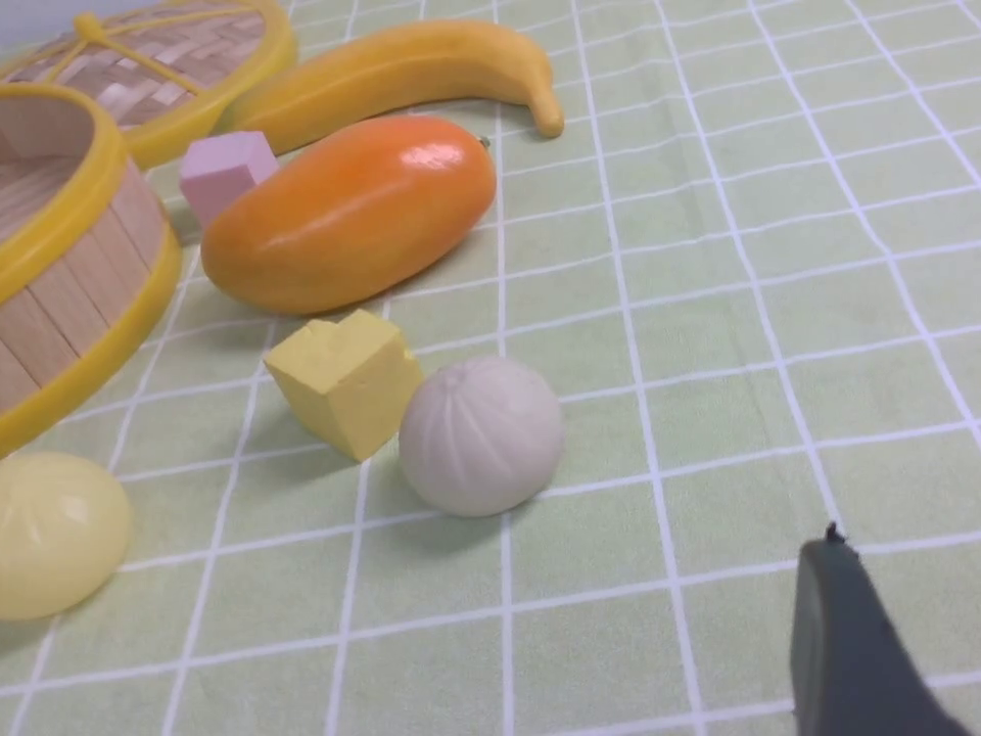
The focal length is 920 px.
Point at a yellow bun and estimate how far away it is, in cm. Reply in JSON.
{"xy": [37, 519], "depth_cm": 27.9}
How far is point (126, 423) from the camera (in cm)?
35.9
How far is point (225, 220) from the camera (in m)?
0.37
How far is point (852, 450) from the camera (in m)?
0.28
